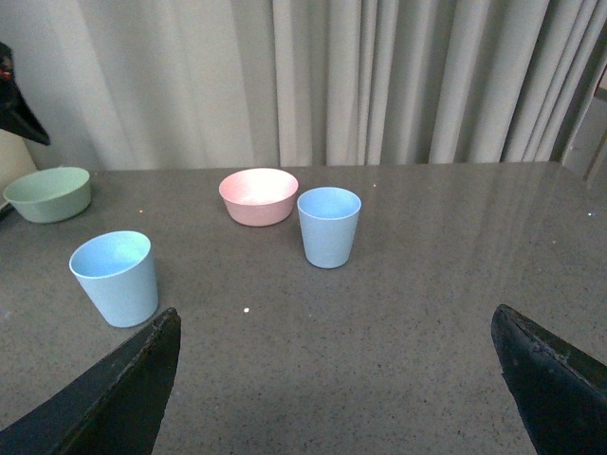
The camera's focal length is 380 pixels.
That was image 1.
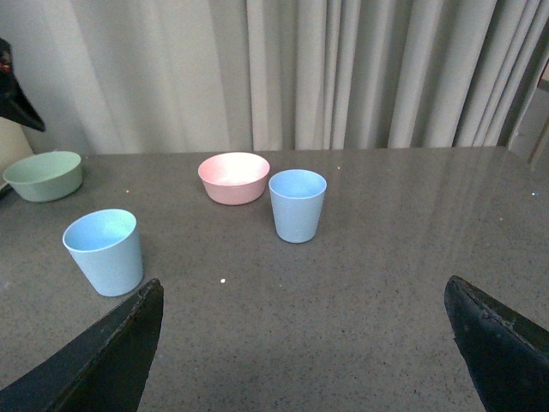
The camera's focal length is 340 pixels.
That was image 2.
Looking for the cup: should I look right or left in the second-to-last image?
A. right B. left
B.
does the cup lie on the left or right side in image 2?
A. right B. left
B.
